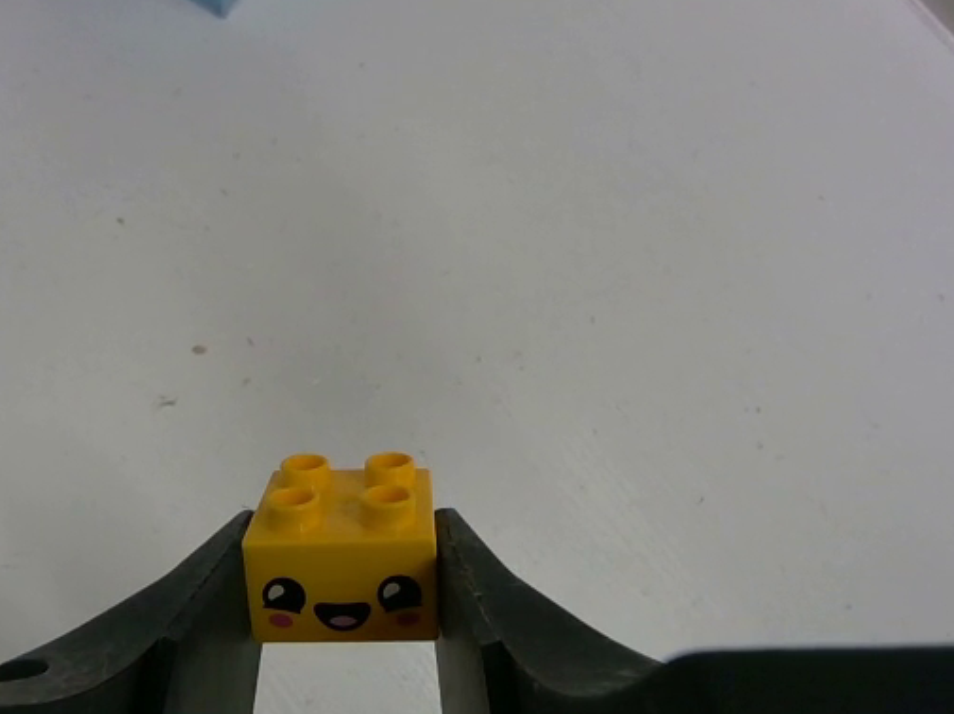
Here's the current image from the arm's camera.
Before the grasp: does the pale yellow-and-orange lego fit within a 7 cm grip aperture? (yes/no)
Yes
